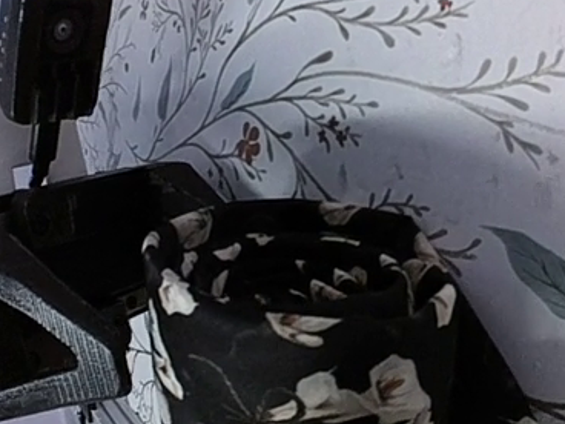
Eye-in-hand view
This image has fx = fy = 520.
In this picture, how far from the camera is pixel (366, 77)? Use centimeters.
13.2 cm
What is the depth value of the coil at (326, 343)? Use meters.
0.076 m
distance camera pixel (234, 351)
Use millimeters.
82 mm
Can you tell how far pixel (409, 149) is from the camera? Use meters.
0.122 m
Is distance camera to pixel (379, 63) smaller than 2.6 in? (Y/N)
N
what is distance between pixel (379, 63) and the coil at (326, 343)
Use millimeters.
79 mm
